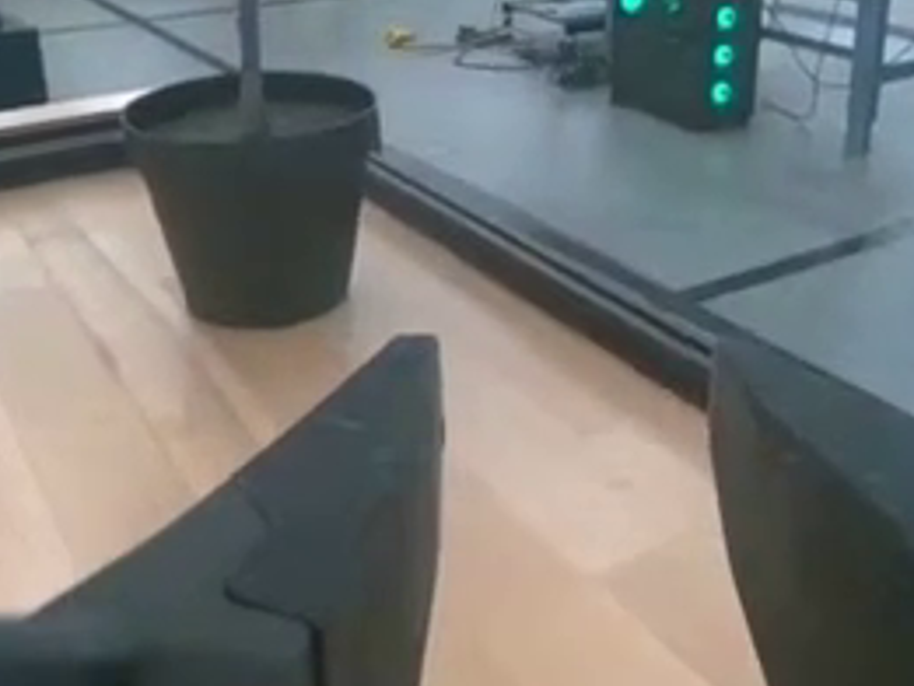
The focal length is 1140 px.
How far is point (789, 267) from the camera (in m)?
2.622
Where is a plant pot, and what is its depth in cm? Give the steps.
Location: (260, 197)
Edge pixels: (152, 201), (358, 201)
Apparent size = 358 - 152 = 206 px
Actual size ≈ 9.4 cm
Distance = focal length * actual size / apparent size = 1140 * 9.4 / 206 = 52.0 cm
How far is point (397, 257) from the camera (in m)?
0.608
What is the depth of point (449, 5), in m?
4.611
